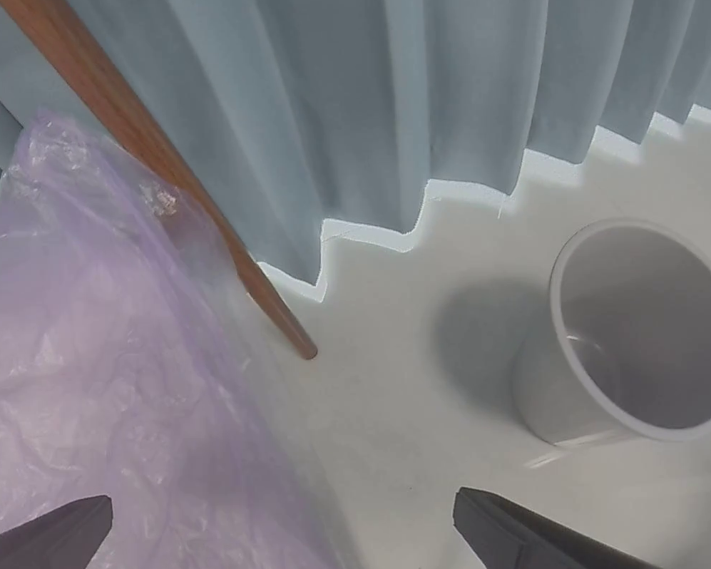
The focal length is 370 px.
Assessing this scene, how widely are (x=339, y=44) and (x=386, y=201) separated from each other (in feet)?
0.812

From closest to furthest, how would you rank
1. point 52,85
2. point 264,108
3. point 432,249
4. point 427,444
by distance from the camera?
point 52,85
point 264,108
point 427,444
point 432,249

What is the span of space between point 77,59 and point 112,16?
0.601 ft

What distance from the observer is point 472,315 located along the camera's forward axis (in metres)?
0.583

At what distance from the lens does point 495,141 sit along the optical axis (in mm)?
562

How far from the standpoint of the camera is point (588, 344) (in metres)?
0.518

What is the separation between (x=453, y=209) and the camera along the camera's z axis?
2.265ft

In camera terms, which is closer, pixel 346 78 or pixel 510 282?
pixel 346 78

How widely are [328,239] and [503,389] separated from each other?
389mm

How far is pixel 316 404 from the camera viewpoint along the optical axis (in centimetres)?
53.5

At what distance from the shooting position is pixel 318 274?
24.27 inches

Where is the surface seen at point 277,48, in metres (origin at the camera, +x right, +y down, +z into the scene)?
(-0.079, -0.273, 0.381)

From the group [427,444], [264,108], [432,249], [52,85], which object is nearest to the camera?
[52,85]

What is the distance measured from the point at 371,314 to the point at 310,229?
0.553 ft

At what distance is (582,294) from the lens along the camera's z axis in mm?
446

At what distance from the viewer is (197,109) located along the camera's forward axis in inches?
12.94

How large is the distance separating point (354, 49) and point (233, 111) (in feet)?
0.534

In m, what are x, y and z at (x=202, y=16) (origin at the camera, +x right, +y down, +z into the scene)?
(-0.116, -0.230, 0.255)

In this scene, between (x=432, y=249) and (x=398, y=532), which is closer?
(x=398, y=532)

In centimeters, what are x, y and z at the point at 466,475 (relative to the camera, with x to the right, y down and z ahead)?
(15.9, 25.3, 46.3)

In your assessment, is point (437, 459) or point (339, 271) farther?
point (339, 271)

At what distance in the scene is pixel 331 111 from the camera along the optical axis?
460 millimetres

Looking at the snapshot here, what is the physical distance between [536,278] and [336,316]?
0.341m
